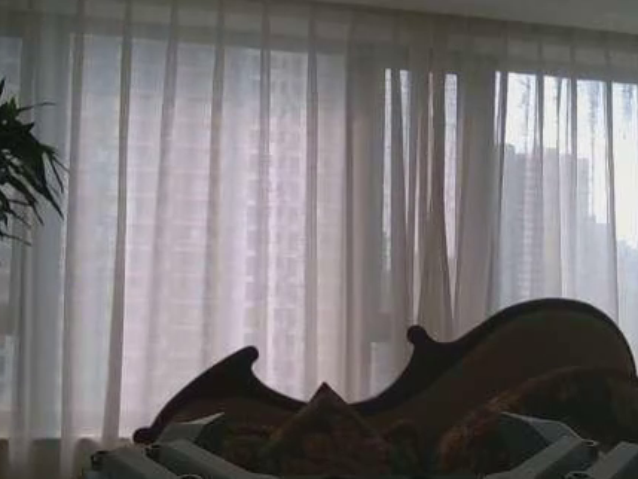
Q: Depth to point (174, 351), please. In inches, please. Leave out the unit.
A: 93.4
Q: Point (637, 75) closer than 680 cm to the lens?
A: Yes
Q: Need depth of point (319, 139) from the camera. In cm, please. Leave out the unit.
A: 256.1
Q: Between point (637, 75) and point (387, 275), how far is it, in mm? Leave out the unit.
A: 1572
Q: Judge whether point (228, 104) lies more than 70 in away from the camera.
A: Yes
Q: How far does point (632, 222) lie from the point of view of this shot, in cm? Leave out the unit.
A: 270.9
